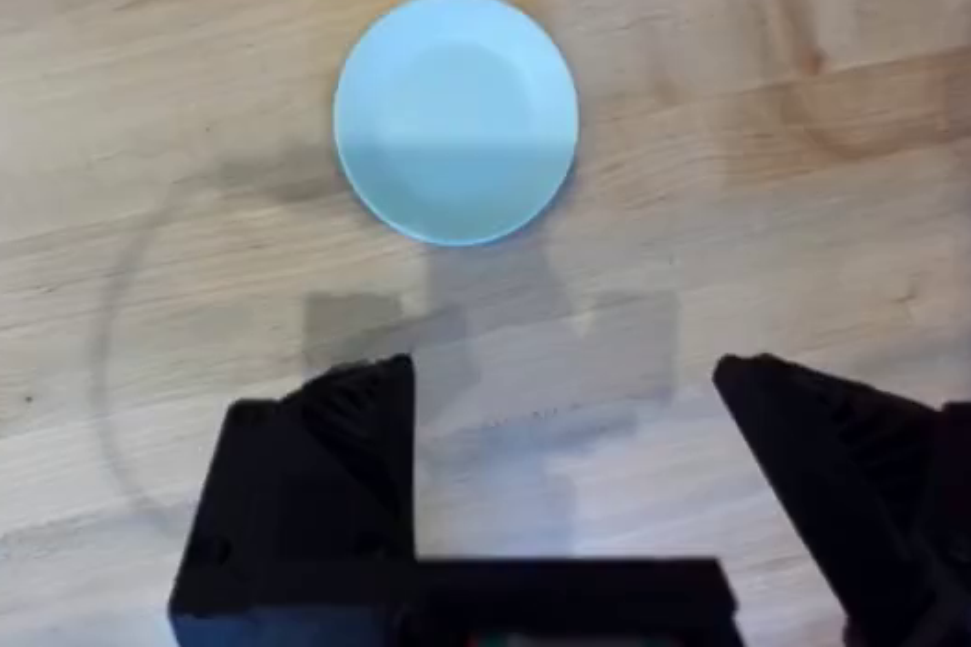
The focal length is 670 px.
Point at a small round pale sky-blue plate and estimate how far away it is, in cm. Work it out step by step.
Position in the image: (456, 118)
Endpoints: (331, 119), (578, 119)
Size in pixels = 578 - 331 = 247 px
Actual size ~ 11.5 cm
Depth = focal length * actual size / size in pixels = 670 * 11.5 / 247 = 31.2 cm
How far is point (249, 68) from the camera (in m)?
0.312
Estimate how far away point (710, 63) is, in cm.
32.5
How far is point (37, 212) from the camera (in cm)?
31.5
